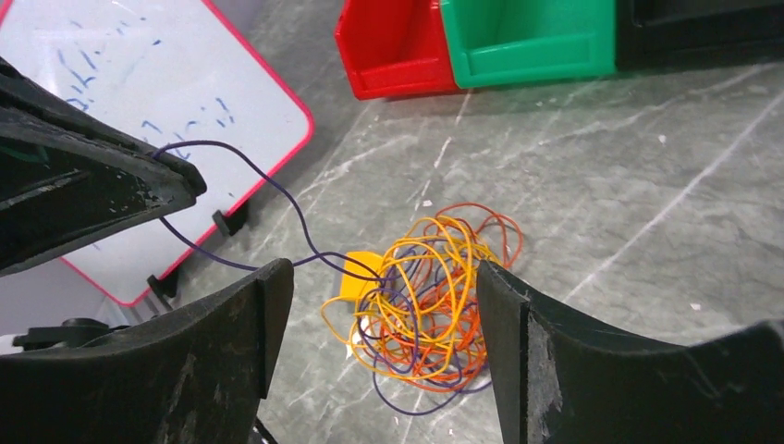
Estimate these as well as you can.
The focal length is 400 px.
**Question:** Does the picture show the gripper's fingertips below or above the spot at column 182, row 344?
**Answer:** Above

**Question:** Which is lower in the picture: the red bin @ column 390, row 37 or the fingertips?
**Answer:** The fingertips

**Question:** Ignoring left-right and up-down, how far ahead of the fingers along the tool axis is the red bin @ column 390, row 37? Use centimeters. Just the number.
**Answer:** 34

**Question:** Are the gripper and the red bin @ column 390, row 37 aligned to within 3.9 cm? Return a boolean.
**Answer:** False

